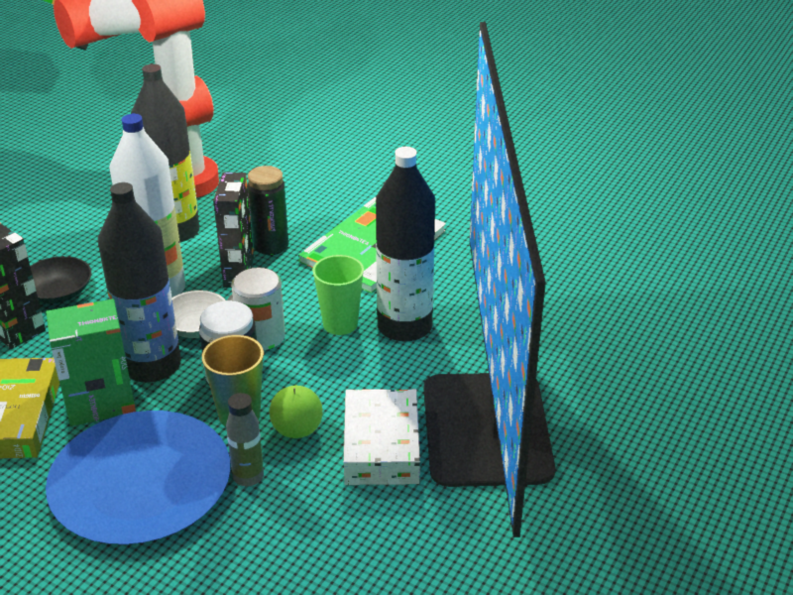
Please give distance of the plate at (138, 477) from the cup at (234, 360). Answer: 0.21 metres
Any idea how wide the plate at (138, 477) is? Answer: 0.24 metres
Work out how far the plate at (138, 477) is from the camera's viewpoint. Answer: 1.52 metres
